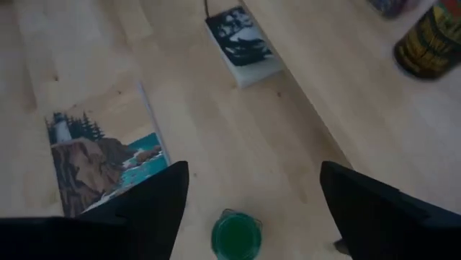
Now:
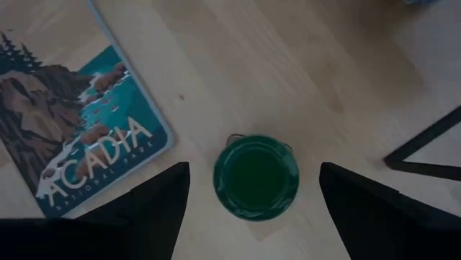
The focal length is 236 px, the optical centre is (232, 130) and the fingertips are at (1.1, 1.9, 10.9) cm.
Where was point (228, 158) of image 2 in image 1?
[221, 224]
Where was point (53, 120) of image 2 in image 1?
[100, 177]
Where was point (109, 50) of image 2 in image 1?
[152, 135]
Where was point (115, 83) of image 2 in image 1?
[151, 158]
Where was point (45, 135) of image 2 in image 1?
[91, 186]
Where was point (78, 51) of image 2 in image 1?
[131, 132]
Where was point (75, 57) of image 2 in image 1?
[128, 135]
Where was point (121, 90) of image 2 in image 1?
[154, 163]
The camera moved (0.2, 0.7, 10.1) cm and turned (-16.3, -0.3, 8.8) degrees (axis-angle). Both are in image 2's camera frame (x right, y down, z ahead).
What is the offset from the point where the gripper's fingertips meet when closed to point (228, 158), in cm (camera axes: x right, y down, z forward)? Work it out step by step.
Same point in image 1: (221, 224)
Lens distortion: small
Without the rotation = (221, 224) rotated by (16.3, 0.3, -8.8) degrees = (232, 153)
Shift in y = 153 - 158 = -5 px, too small to triangulate
Depth by eye: about 12.5 cm
Right of the camera = (x - centre x) * depth / focal length = (228 - 232) * 12.5 / 236 = -0.2 cm
Down from the camera = (y - centre y) * depth / focal length = (158 - 130) * 12.5 / 236 = 1.5 cm
Offset = (right, down, depth) - fingertips = (-0.2, 1.5, 12.5) - (1.1, 1.9, 10.9) = (-1.3, -0.4, 1.6) cm
Between the fingers? no
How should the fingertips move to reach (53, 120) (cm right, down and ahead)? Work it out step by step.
Same point in image 1: (100, 177)
Lens distortion: small
Without the rotation = (100, 177) rotated by (16.3, 0.3, -8.8) degrees = (109, 128)
Shift in x = 109 - 53 = 56 px
Pixels from centre = 109 - 232 = -123 px
Depth = (focal length * move right - pixels from centre * move ahead) / shift = (236 * 0.2 - (-123) * 10.1) / 56 = (47.2 - (-1242.3)) / 56 = 1289.5 / 56 = 23.0 cm
Right of the camera: about -17.7 cm
Down from the camera: about -1.0 cm
Offset = (right, down, depth) - fingertips = (-17.7, -1.0, 23.0) - (1.1, 1.9, 10.9) = (-18.8, -2.9, 12.1) cm
Between the fingers? no
